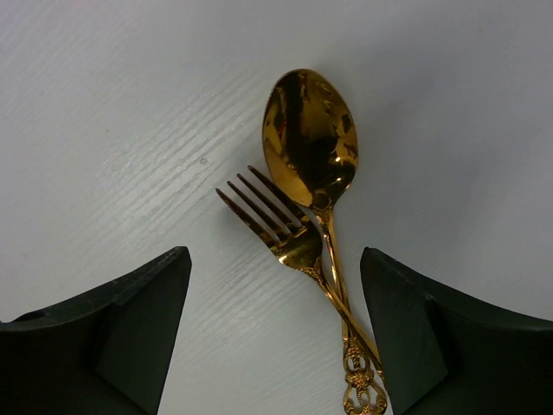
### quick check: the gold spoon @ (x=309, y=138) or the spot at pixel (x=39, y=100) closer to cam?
The gold spoon @ (x=309, y=138)

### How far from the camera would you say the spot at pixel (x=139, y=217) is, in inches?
7 inches

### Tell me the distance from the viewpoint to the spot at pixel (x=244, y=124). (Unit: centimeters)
17 centimeters

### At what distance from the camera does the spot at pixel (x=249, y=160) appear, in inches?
7 inches

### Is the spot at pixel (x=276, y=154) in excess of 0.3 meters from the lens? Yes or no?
No

